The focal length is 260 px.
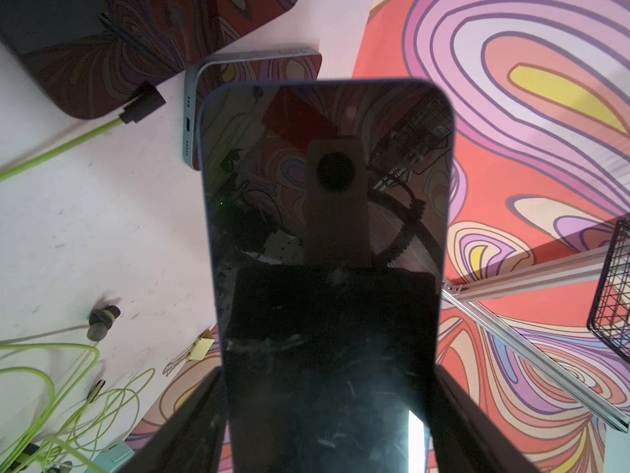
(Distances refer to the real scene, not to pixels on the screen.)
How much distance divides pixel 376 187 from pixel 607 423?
1.034 meters

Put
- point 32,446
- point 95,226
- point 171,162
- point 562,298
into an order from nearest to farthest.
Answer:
point 95,226
point 171,162
point 32,446
point 562,298

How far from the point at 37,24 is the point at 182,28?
0.054 m

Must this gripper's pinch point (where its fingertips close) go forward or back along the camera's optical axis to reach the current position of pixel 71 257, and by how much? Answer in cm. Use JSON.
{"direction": "forward", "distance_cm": 5.6}

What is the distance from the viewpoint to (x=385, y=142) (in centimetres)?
7.2

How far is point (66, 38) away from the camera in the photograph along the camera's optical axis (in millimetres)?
92

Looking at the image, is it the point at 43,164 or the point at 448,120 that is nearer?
the point at 448,120

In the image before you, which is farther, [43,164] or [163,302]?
[163,302]

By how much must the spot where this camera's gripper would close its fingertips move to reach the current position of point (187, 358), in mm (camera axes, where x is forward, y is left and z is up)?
(368, 221, -147)

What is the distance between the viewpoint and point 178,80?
14.5 cm

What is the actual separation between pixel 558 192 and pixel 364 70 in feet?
1.085

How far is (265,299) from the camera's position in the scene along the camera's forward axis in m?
0.086

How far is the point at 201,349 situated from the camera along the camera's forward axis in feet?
1.580

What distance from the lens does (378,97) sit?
7.0cm

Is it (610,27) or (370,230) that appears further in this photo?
(610,27)

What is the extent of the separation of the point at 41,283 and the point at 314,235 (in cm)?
16.0

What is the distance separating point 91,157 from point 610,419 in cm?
109.5

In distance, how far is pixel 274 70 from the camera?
0.204 metres

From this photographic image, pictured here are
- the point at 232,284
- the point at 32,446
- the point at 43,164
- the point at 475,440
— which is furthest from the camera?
the point at 32,446

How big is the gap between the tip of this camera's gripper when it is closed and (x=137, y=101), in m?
0.141

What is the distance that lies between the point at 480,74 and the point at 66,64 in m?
0.390

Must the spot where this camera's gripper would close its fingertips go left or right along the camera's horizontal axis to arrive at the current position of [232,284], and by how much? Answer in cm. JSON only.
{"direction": "left", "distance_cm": 2.9}

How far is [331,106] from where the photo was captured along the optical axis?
0.236ft

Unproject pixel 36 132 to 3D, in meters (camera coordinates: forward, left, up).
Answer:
(0.106, 0.108, 0.038)

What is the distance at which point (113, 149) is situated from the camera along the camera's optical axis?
13.7 centimetres

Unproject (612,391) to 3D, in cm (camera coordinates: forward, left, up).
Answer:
(63.4, -73.8, -35.9)

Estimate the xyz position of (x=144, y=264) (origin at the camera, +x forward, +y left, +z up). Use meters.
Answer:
(0.212, 0.133, -0.020)
